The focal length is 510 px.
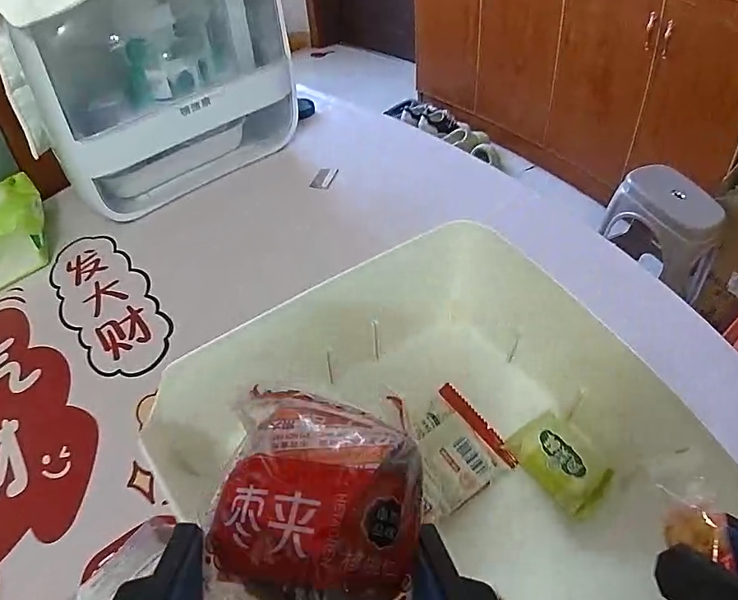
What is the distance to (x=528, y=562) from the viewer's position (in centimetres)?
25.1

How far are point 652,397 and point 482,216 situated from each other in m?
0.26

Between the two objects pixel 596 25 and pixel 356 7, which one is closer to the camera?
pixel 596 25

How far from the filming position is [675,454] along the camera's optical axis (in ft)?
0.79

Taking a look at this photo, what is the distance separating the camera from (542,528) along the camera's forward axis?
266 mm

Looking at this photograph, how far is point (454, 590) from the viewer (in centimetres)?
8.5

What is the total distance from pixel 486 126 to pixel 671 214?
110.6 cm

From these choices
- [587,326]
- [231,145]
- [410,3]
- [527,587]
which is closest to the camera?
[527,587]

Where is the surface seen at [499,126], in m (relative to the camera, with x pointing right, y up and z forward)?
(0.544, 0.731, 1.962)

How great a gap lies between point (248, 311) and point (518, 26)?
5.710ft

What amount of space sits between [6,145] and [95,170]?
0.776 feet

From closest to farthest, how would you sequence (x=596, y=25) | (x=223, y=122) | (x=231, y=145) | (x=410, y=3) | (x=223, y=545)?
(x=223, y=545), (x=223, y=122), (x=231, y=145), (x=596, y=25), (x=410, y=3)

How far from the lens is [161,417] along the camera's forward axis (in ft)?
0.82

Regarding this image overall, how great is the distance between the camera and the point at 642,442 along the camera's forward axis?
26.1 cm

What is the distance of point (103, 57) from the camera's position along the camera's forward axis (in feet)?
1.23

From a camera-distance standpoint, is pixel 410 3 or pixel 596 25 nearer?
pixel 596 25

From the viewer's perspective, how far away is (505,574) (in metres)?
0.25

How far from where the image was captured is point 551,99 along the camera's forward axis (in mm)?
1702

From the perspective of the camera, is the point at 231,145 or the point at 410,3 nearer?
the point at 231,145

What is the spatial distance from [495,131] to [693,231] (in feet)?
3.64

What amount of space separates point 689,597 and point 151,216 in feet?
1.72

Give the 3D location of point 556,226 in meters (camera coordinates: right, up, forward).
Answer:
(0.181, 0.077, 0.464)

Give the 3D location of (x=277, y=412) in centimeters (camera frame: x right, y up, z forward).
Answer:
(-2.2, -2.7, 11.9)
